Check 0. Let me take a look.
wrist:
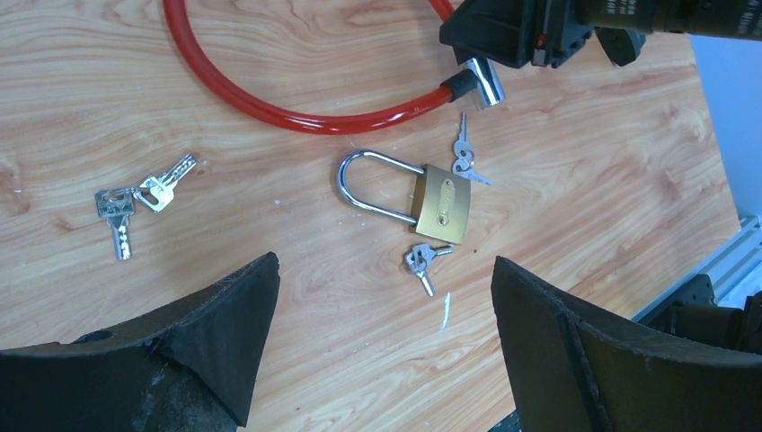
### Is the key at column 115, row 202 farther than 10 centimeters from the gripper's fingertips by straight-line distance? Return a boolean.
True

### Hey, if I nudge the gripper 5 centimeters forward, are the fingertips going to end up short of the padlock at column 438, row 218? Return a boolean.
True

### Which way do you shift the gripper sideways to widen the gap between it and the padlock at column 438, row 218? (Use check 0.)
left

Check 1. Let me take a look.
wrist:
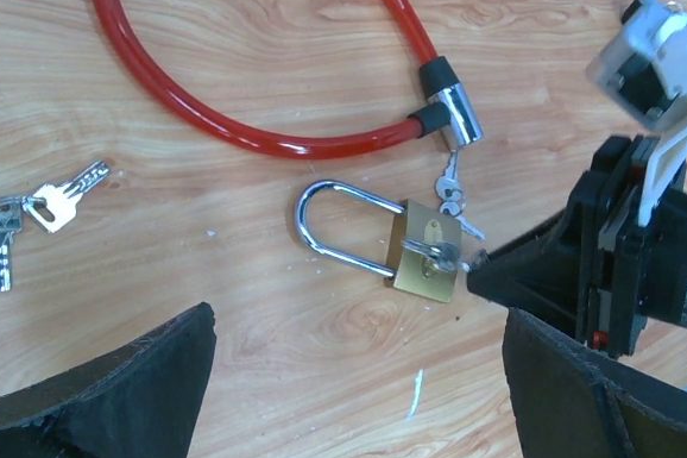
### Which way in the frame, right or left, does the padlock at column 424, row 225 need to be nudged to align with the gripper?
left

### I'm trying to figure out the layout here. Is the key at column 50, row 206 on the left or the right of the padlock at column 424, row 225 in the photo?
left

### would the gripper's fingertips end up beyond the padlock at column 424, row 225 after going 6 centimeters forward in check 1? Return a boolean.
False

